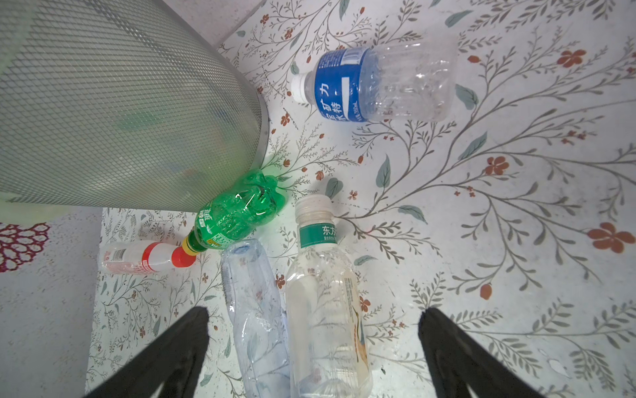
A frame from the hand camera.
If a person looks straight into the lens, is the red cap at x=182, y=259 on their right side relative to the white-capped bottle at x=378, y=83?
Yes
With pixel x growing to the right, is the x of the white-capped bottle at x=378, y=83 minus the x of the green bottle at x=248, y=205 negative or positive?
Positive
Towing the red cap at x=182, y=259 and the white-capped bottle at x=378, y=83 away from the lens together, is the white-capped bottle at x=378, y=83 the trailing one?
Yes
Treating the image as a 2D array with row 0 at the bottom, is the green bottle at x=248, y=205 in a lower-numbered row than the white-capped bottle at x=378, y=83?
Yes
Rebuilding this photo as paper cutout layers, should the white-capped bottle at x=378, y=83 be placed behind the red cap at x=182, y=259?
No
